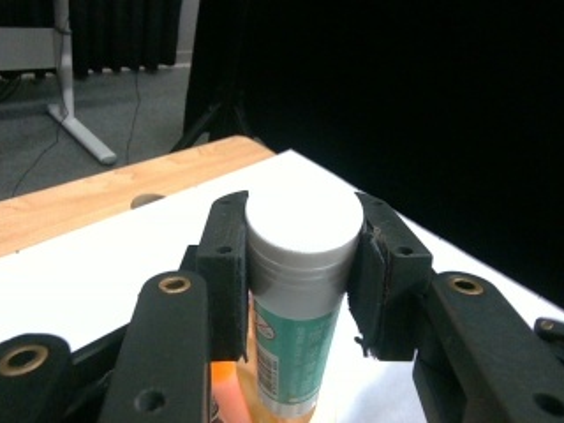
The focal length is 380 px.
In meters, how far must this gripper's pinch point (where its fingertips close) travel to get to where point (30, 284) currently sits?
0.269

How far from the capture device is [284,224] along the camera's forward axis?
0.300 ft

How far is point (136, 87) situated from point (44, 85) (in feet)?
1.554

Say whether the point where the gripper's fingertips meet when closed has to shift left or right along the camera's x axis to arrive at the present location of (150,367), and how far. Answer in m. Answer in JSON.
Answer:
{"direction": "left", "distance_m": 0.021}

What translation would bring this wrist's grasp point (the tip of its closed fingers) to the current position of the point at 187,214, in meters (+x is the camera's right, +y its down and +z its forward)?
(-0.106, -0.005, 0.296)

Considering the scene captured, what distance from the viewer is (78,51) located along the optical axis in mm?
1964

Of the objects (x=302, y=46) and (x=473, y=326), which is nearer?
(x=473, y=326)

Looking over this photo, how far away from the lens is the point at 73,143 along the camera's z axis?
1546 mm

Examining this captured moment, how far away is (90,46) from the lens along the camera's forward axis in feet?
6.589

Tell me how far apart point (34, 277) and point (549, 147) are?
941 mm

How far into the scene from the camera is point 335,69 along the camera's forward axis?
112.3 cm

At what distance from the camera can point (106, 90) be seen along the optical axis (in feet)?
6.619

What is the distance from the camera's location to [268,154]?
24.03 inches

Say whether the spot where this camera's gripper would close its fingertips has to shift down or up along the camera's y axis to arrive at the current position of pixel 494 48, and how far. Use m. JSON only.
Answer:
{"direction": "up", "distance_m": 0.363}

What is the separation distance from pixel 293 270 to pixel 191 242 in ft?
0.991

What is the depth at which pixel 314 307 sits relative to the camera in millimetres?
99

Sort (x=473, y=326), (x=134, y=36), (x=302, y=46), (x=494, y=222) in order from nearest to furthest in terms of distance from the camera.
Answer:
(x=473, y=326) → (x=494, y=222) → (x=302, y=46) → (x=134, y=36)

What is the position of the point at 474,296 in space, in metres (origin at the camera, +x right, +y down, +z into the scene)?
(0.034, 0.015, 0.070)

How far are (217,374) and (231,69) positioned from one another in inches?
51.53

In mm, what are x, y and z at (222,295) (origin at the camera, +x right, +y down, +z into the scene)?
(-12, 17, 78)

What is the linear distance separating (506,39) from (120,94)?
6.015 feet

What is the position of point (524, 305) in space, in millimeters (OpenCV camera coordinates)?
(271, 106, 442)

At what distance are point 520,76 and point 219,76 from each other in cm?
95.9

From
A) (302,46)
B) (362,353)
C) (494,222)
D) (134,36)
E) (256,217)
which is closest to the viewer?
(256,217)

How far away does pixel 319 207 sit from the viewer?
3.83 inches

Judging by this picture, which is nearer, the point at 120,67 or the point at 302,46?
the point at 302,46

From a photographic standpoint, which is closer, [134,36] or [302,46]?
[302,46]
